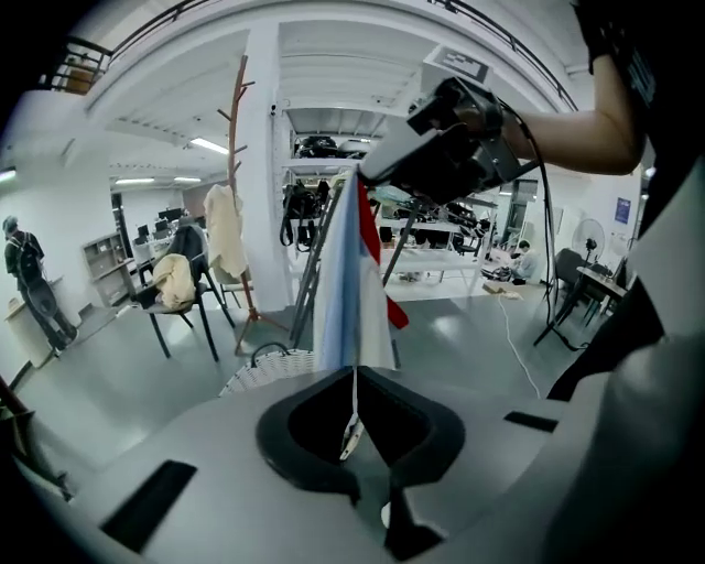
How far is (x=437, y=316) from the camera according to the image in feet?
4.581

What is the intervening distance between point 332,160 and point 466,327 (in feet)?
5.570

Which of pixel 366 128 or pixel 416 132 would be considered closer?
pixel 416 132

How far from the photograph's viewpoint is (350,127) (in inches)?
48.20

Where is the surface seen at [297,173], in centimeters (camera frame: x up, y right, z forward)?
(105.2, -52.2, 140.3)

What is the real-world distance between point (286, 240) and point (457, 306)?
5.594 feet

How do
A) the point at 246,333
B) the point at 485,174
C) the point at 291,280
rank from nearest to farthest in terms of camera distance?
1. the point at 485,174
2. the point at 246,333
3. the point at 291,280

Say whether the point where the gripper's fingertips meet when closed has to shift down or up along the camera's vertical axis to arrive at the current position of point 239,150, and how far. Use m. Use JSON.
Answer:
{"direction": "up", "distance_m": 0.757}

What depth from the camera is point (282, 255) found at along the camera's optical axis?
124.0 centimetres

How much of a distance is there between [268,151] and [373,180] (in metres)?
1.200

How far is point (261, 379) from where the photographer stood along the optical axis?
0.493 metres

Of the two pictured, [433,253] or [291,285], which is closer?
[291,285]

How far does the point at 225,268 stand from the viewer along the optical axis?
740 mm

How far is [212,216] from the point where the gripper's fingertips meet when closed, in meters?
0.935

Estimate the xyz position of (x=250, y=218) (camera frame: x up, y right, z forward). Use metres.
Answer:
(0.441, -0.703, 1.011)

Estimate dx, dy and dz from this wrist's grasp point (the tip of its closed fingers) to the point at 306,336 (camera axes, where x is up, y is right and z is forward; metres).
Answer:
(-0.328, -0.324, 1.002)

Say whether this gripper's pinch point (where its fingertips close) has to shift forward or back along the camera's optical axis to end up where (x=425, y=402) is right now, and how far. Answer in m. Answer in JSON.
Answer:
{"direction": "back", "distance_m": 0.049}

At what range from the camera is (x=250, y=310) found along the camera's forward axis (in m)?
1.028

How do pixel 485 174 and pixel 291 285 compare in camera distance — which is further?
pixel 291 285

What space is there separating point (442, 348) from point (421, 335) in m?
0.186

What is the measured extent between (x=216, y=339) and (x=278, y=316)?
0.531 meters

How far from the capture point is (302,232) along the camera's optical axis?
127.9 centimetres

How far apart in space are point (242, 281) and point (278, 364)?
66.1cm

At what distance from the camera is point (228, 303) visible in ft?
5.367

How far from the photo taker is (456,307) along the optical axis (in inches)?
59.46

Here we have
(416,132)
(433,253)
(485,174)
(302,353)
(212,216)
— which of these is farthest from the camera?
(433,253)

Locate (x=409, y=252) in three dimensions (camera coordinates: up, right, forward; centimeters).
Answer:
(33.9, 66.0, 184.7)
